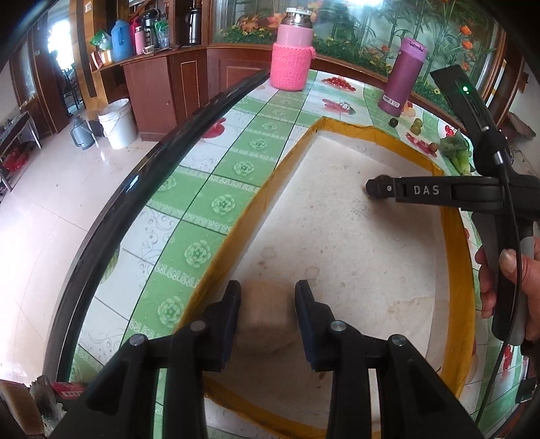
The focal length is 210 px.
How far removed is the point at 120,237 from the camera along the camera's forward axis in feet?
0.48

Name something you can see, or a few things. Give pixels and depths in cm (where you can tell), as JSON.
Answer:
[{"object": "brown block", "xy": [265, 314], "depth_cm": 9.7}, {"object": "pale floor", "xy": [41, 236]}, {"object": "desk", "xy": [236, 142], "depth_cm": 23.0}]

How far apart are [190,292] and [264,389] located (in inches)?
3.27

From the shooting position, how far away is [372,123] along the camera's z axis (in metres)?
0.31

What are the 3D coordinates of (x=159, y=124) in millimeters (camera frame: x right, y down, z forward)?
(-788, -797, 1226)

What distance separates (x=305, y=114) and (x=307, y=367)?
33.1 cm

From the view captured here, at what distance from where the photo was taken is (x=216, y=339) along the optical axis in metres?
0.07

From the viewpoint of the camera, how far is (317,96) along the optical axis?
1.142 feet

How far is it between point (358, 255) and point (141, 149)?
170.9cm

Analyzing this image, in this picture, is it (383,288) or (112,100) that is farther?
(112,100)

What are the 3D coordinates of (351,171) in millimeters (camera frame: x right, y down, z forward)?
(99, -71, 221)

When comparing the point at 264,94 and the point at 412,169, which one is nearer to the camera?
the point at 412,169

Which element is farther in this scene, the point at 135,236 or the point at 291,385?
the point at 135,236

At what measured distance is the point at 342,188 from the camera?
204 mm

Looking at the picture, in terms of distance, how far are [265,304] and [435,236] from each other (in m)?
0.21

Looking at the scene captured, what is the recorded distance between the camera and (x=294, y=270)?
5.94 inches

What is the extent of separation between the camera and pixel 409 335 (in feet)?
0.41

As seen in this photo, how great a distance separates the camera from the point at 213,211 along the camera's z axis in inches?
6.85
